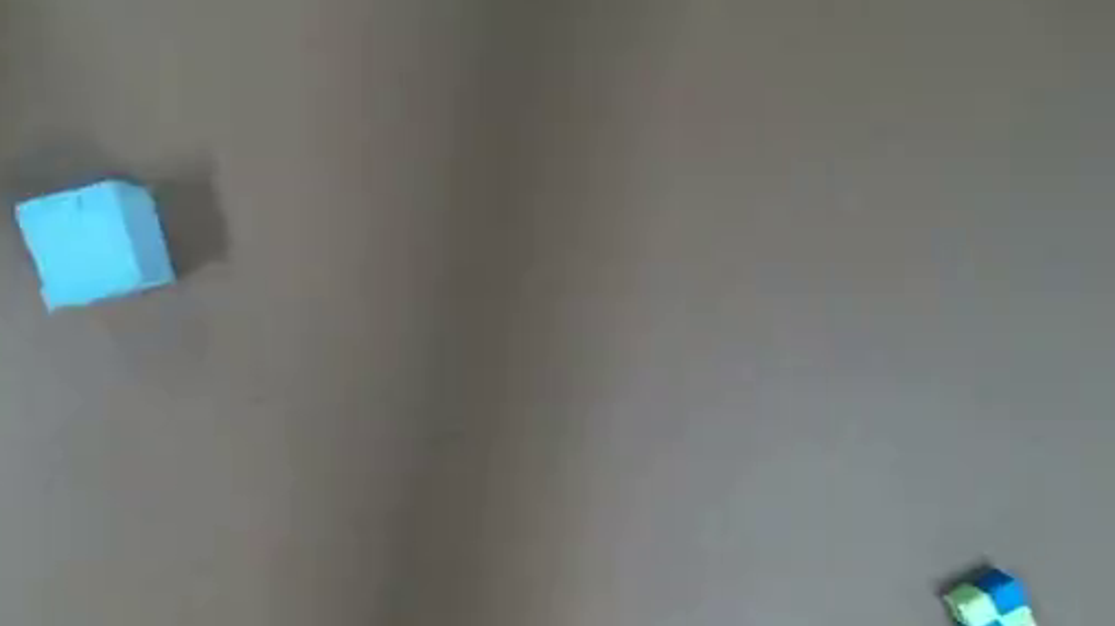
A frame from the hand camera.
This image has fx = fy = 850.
> Any idea how wide the blue block located at column 97, row 244 is? In inches, please.
Something like 3.0in.
